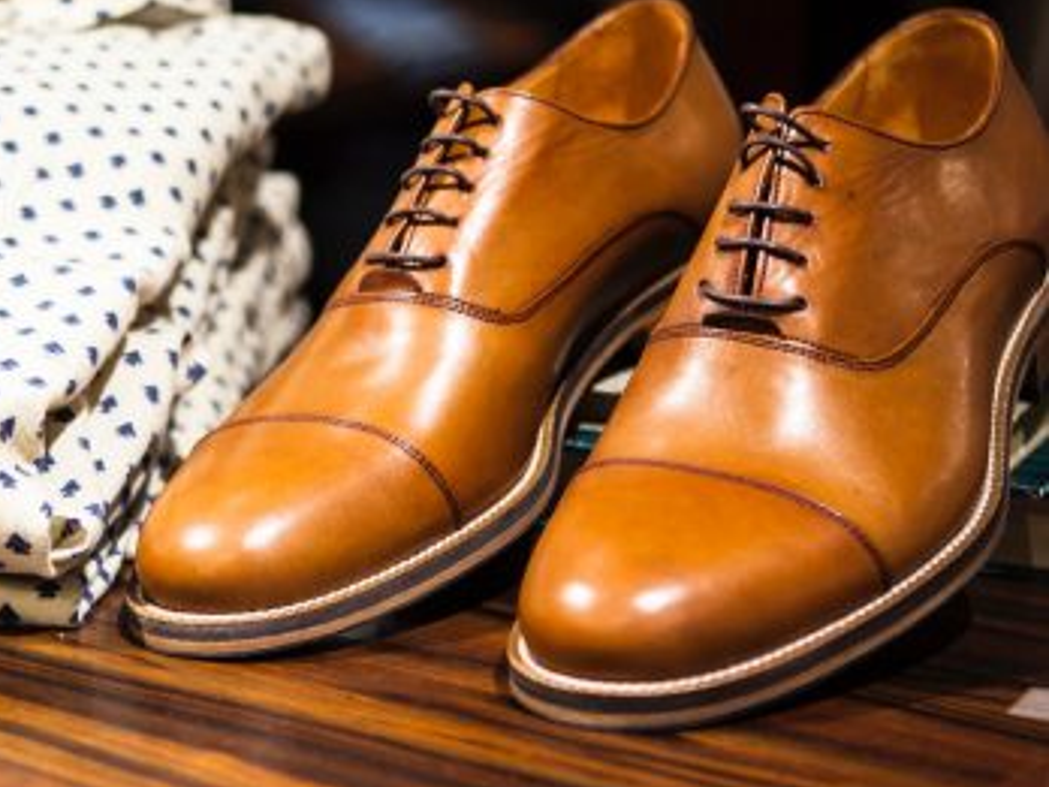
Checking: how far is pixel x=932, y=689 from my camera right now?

Roughly 113.4 centimeters.

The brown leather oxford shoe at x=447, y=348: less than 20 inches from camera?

No

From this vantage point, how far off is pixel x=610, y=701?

About 108.8 centimeters.

